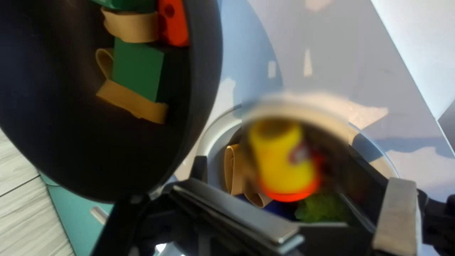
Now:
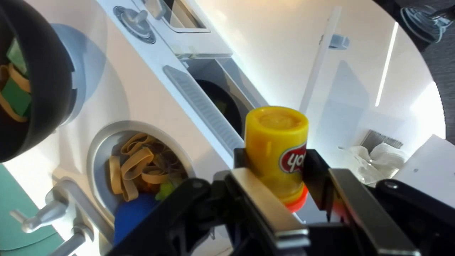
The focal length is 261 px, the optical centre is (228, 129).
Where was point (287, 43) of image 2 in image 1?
out of view
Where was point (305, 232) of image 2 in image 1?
on the gripper
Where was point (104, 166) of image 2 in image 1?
[216, 158]
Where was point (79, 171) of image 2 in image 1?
hidden
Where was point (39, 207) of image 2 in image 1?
hidden
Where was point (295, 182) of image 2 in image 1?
moved
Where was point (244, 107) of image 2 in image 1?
hidden
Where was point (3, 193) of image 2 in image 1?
hidden
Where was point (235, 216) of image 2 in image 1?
on the gripper
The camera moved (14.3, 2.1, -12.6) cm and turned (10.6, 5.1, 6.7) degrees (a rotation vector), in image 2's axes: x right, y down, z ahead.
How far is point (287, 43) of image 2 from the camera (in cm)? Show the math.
In image 1: out of view, so can't triangulate
Depth by eye ≈ 63.5 cm
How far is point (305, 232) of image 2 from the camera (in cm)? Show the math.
In image 1: it moves with the camera, so can't triangulate
Depth by eye ≈ 8.4 cm
